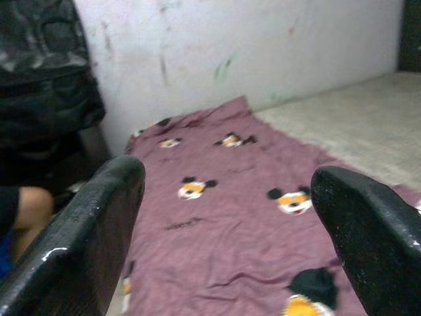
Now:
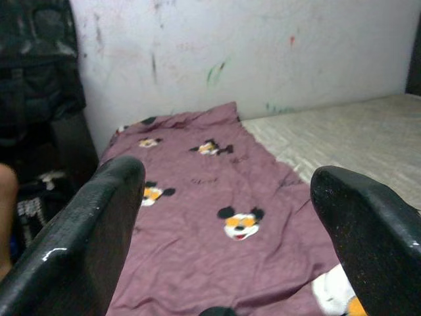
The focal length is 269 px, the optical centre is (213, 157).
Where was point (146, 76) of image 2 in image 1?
[157, 79]
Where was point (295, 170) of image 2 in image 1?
[323, 150]
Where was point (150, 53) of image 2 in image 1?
[159, 56]
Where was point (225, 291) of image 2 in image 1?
[307, 257]
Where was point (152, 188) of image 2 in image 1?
[192, 183]
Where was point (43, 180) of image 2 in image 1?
[73, 190]
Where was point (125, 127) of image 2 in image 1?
[140, 131]
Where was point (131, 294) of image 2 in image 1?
[217, 274]
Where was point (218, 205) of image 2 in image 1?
[265, 188]
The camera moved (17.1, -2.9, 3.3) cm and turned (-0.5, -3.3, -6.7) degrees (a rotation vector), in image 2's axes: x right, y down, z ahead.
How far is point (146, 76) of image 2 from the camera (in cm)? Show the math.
In image 1: (157, 79)
Lens distortion: small
Without the rotation = (157, 79) rotated by (0.5, 3.3, 6.7) degrees = (182, 72)
Disparity in x = 182 - 146 = 36 px
Pixels from centre = 182 - 213 = -31 px
Depth = (focal length · move right - pixels from centre · move ahead) / disparity = (269 · 17.1 - (-31) · 3.3) / 36 = (4599.9 - (-102.3)) / 36 = 4702.2 / 36 = 130.6 cm
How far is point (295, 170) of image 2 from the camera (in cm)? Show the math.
In image 1: (323, 150)
Lens distortion: small
Without the rotation = (323, 150) rotated by (0.5, 3.3, 6.7) degrees = (342, 162)
Disparity in x = 342 - 295 = 47 px
Pixels from centre = 342 - 213 = 129 px
Depth = (focal length · move right - pixels from centre · move ahead) / disparity = (269 · 17.1 - 129 · 3.3) / 47 = (4599.9 - 425.7) / 47 = 4174.2 / 47 = 88.8 cm
